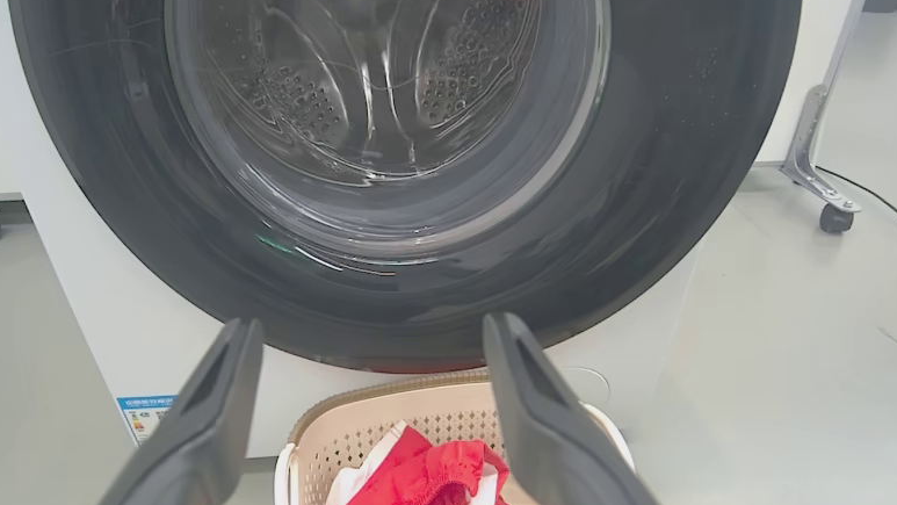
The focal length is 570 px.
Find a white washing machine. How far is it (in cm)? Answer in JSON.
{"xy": [382, 55], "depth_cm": 45.1}
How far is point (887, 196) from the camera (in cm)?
112.3
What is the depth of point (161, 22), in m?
0.39
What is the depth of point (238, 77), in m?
0.45
